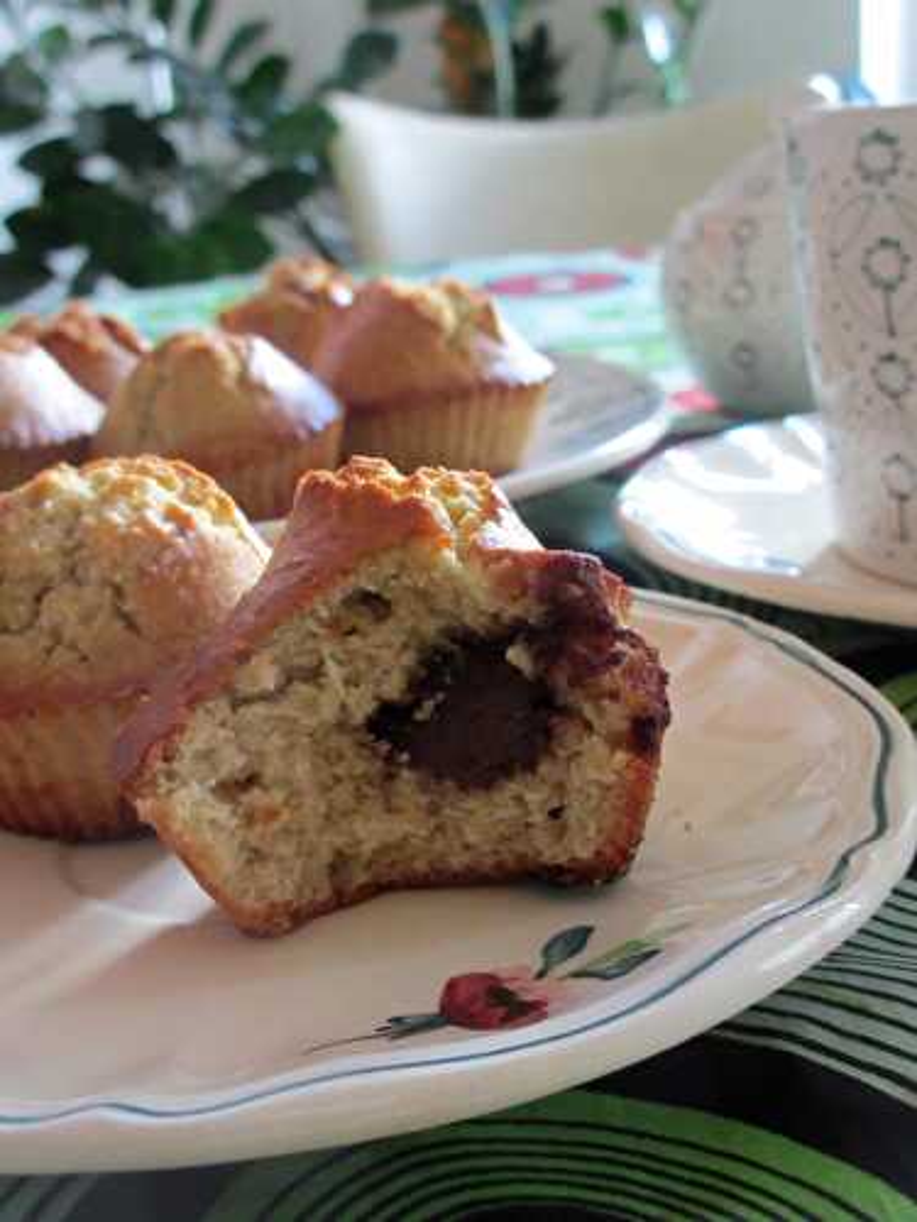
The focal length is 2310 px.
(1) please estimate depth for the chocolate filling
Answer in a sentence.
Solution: From the lens, the chocolate filling is about 28.8 cm away.
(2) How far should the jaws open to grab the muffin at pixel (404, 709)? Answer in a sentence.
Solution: The width of the muffin at pixel (404, 709) is 6.6 cm.
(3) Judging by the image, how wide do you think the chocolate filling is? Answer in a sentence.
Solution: The true width of the chocolate filling is 2.3 cm.
